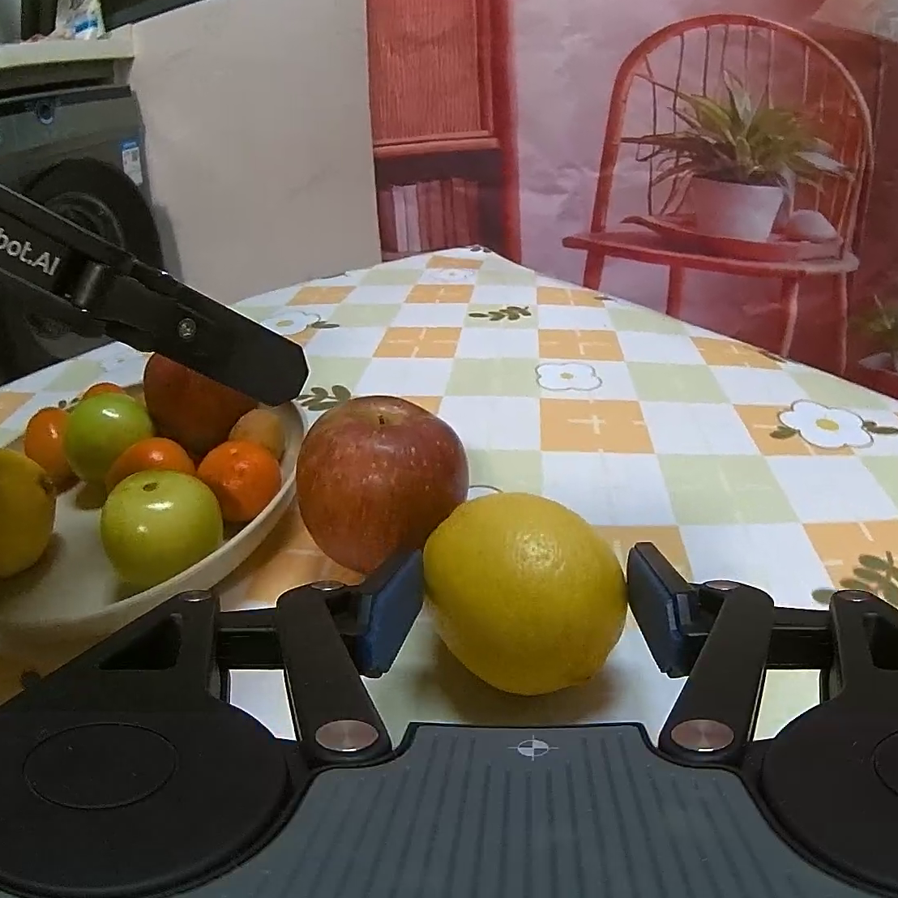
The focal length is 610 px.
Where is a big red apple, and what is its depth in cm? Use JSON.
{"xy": [382, 478], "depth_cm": 18.4}
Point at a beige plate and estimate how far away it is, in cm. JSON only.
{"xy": [262, 523], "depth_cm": 19.9}
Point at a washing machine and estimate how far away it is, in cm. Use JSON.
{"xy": [67, 174], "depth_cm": 79.3}
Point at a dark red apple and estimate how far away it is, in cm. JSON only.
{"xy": [193, 405], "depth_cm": 24.1}
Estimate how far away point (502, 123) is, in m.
0.758
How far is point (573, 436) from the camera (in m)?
0.300
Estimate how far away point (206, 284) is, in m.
1.203
